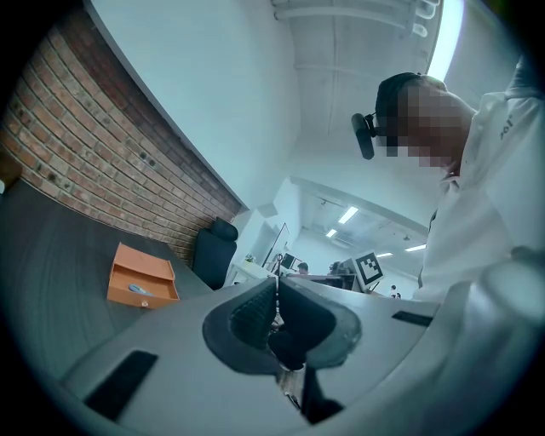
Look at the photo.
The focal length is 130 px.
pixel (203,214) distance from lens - 1.08 metres
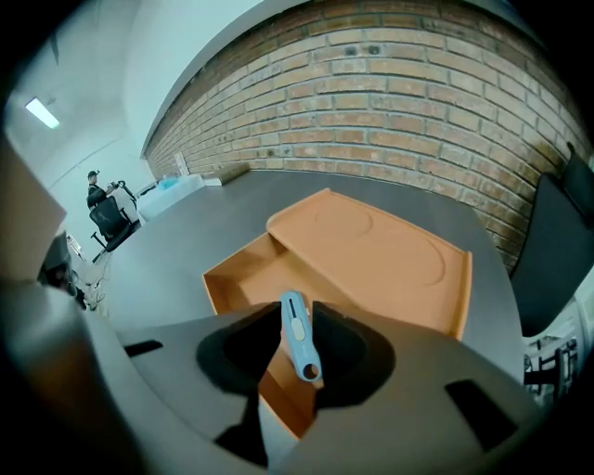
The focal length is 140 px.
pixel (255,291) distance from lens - 0.19 metres
